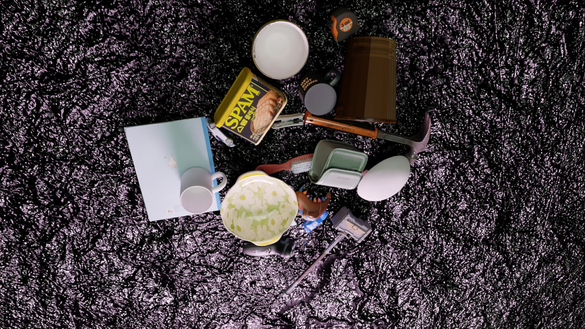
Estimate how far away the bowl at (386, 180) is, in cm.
103.9
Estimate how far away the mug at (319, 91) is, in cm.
92.2
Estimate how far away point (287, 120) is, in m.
0.962
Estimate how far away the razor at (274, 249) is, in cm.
110.9
